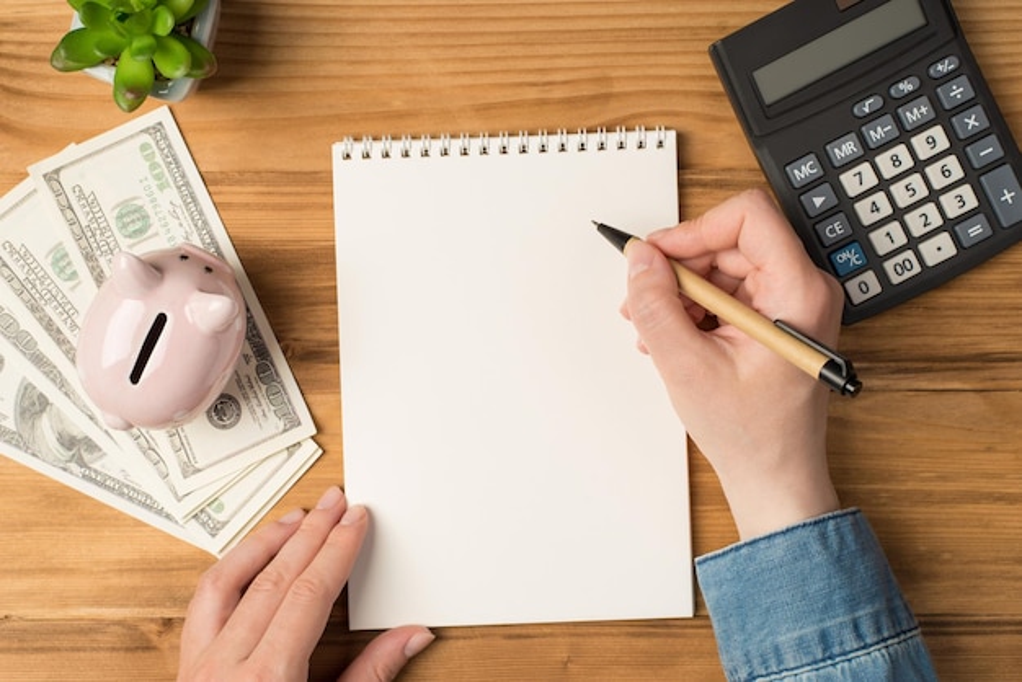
Distance of the spiral notebook @ <505, 379> from the lens?
67.2 centimetres

Let me know the depth of the gold pen @ <759, 325>.
60.6 centimetres

From where this photo was taken, how far away is the pen clip @ <831, 367>?
58.8 centimetres

